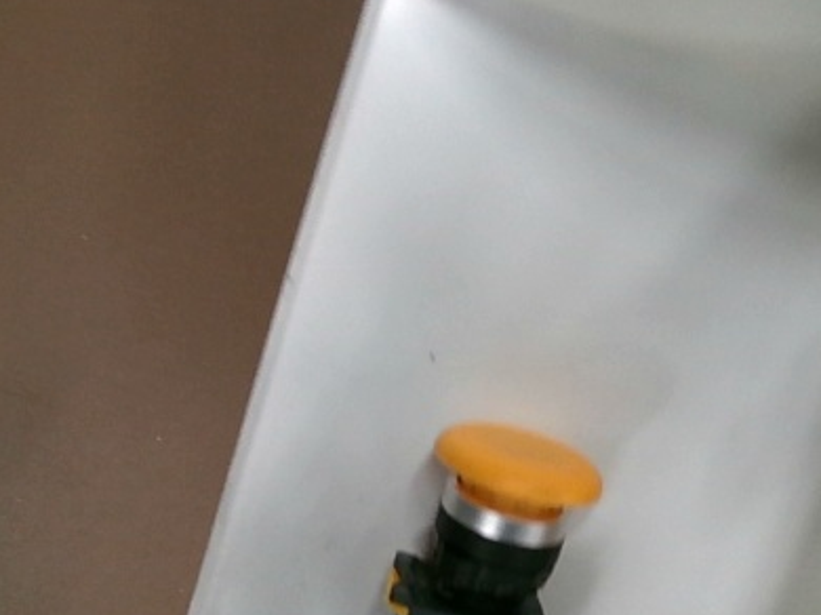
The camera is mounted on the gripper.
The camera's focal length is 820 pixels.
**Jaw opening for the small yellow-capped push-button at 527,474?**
About 2.2 centimetres

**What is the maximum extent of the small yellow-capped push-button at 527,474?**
About 4.0 centimetres

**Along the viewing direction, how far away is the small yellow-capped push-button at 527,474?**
About 19.1 centimetres

